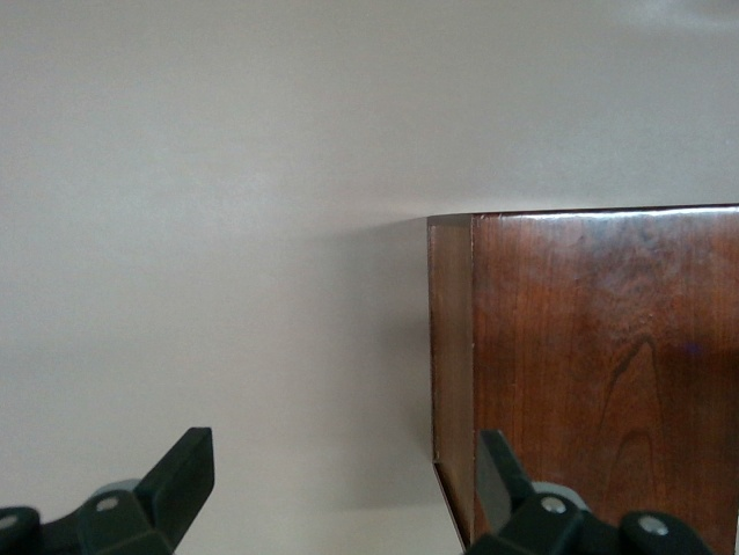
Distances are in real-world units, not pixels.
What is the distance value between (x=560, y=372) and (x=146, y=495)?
0.365 m

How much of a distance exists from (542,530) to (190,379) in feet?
1.905

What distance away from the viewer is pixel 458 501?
0.481 metres

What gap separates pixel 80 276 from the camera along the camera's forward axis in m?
0.575

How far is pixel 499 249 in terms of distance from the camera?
382 millimetres

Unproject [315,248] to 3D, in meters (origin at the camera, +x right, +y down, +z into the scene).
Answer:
(-0.070, -0.038, 0.587)

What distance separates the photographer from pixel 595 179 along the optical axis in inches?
23.40

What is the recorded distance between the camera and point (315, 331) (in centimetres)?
59.9

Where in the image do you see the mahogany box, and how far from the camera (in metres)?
[601, 371], 0.400 metres

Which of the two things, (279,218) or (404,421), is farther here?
(404,421)

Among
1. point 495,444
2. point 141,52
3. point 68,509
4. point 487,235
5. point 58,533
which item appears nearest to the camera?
point 58,533

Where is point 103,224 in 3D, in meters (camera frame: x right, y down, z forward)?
(-0.338, -0.068, 0.570)

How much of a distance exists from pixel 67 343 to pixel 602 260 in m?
0.638

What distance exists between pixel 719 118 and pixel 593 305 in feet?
1.350

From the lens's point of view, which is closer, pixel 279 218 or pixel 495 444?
pixel 495 444

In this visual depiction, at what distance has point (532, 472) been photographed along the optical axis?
0.408 m

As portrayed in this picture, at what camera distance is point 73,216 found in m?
0.567

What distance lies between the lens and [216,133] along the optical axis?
0.564m
